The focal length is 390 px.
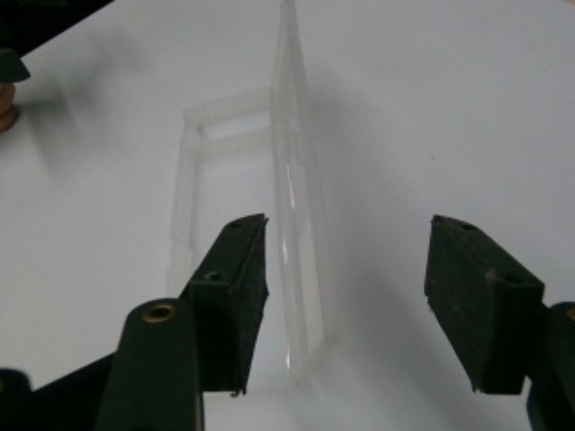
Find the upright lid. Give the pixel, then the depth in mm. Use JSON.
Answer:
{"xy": [291, 180], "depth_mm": 269}

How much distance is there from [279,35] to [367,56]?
85mm

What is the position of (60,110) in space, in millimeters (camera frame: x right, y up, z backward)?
(-222, 103, -393)

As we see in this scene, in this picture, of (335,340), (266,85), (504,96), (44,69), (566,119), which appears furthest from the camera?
(44,69)

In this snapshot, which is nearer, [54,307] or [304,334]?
[304,334]

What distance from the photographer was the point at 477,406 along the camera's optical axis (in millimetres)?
175

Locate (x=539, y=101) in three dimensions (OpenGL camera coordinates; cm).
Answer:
(16.7, 7.6, -24.8)

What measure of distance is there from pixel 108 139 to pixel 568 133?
0.351 m

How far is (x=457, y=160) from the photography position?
24.3 cm

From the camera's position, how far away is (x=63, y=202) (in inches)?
12.72

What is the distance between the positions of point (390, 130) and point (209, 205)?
0.453 ft

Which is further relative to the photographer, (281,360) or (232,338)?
(281,360)

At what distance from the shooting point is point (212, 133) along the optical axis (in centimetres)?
31.6

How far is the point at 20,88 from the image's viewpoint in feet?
1.432

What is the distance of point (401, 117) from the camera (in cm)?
27.3

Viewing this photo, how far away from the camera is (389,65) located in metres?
0.302

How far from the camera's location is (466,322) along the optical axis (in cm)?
7.9

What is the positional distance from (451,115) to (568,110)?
2.80 inches
